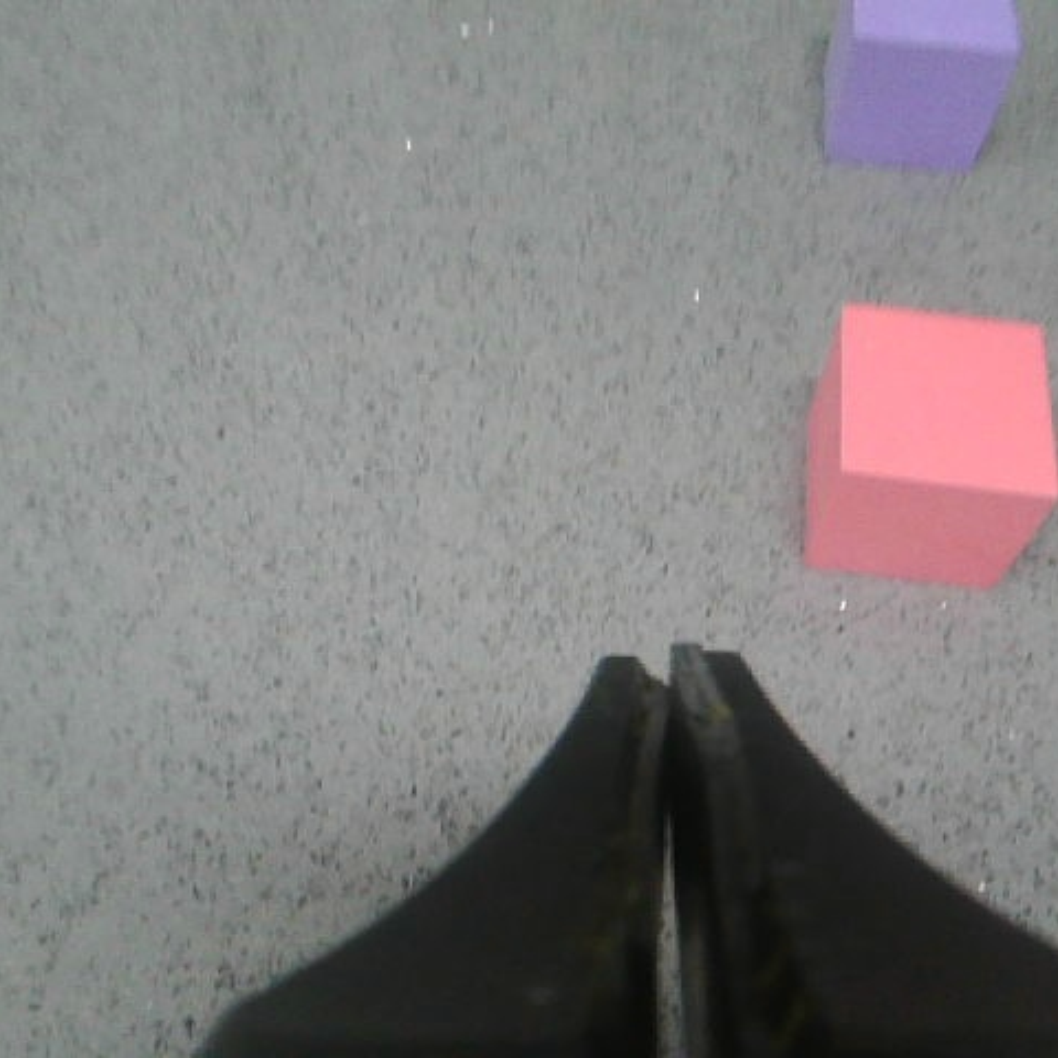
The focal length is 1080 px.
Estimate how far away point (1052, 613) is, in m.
0.337
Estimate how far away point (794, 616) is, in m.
0.331
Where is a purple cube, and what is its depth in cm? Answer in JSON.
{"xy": [920, 71], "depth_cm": 40.2}
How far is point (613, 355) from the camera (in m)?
0.379
